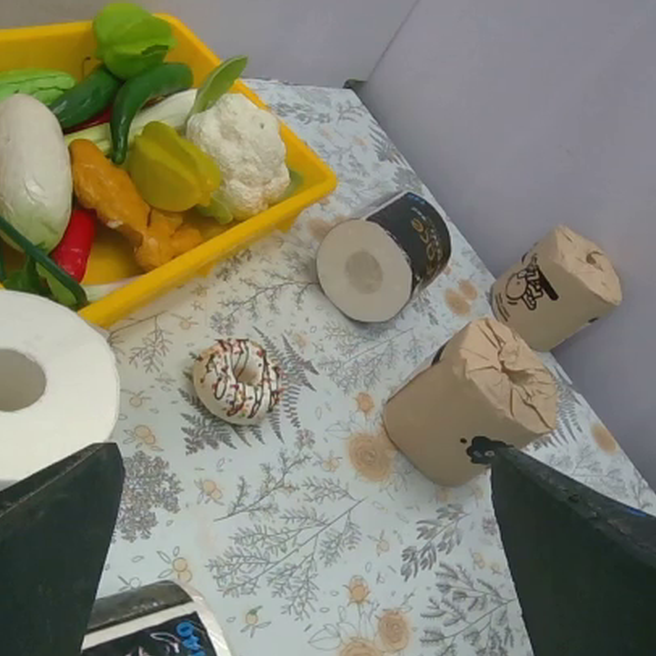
Q: After giving the photo a quarter turn to the right, is the gripper above or below the tan-wrapped paper towel roll seen at (487, 393)?
A: below B: above
A: B
Q: If the goal is to get the tan-wrapped paper towel roll seen at (487, 393) nearer the photo's vertical midline, should I tap its right or left side?
A: left B: right
A: B
Q: Suppose the picture is drawn on a screen starting at its bottom row. Which shows up first, the carried roll seen at (382, 256) or the tan-wrapped paper towel roll seen at (487, 393)?
A: the tan-wrapped paper towel roll B: the carried roll
A: A
